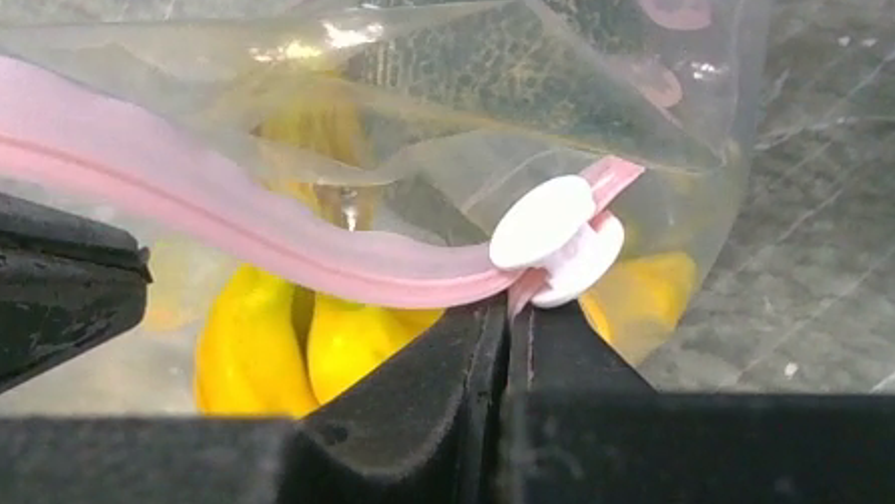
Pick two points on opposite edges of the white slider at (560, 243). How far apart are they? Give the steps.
Physical size ≈ 1.5 cm
Edge pixels: (520, 201), (594, 279)
Size in pixels = √((594 − 520)² + (279 − 201)²) = 108 px
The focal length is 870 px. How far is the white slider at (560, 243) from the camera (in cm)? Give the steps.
Distance = focal length × physical size ÷ size in pixels = 870 × 1.5 ÷ 108 = 12.1 cm
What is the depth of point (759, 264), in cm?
37.7
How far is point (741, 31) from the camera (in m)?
0.388
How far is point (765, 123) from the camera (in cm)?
38.4
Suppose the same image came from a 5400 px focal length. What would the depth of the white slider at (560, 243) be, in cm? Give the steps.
Distance = focal length × physical size ÷ size in pixels = 5400 × 1.5 ÷ 108 = 75.0 cm
